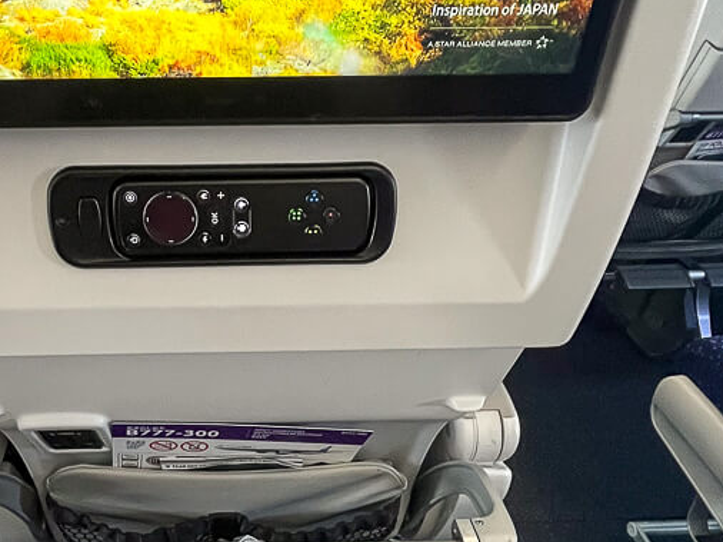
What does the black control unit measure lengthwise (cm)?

About 16.1 cm

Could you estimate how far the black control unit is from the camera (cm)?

About 44.8 cm

